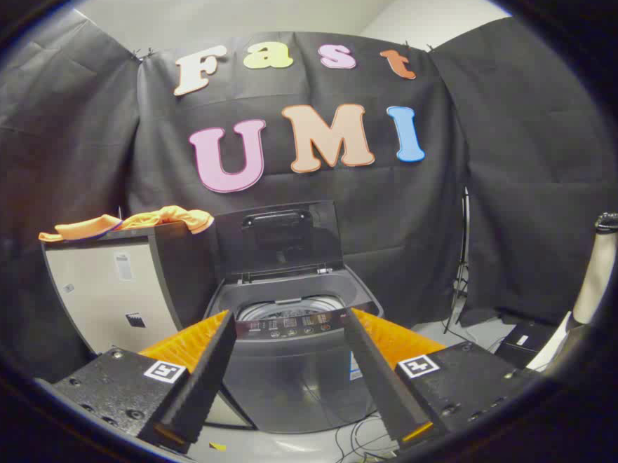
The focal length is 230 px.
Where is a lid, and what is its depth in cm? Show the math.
Location: (276, 237)
Endpoints: (219, 246), (337, 230)
Apparent size = √((337 - 219)² + (246 - 230)²) = 119 px
Physical size ≈ 34.7 cm
Distance from the camera = focal length · physical size / apparent size = 230 · 34.7 / 119 = 67.1 cm
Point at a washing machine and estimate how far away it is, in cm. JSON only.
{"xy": [289, 288], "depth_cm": 62.8}
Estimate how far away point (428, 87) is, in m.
0.824
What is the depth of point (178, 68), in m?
0.749
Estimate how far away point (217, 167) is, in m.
0.825
